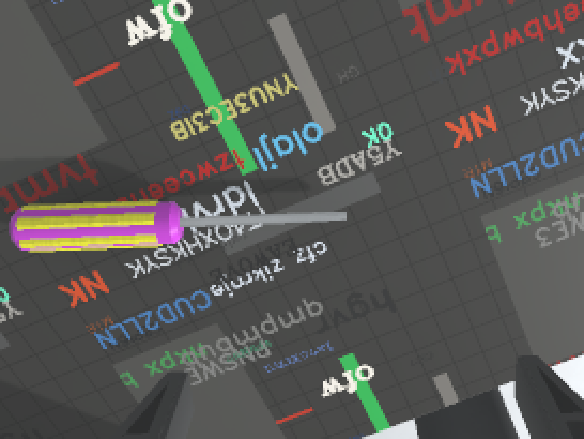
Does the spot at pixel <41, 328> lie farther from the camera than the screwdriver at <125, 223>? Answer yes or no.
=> Yes
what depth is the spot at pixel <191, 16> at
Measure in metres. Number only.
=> 0.303
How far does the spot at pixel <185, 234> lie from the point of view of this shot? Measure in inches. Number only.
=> 13.6
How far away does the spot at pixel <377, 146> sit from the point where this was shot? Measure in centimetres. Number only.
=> 32.4
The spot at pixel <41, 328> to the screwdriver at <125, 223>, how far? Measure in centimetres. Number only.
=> 9.3
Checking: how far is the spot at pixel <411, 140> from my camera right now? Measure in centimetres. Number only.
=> 32.2
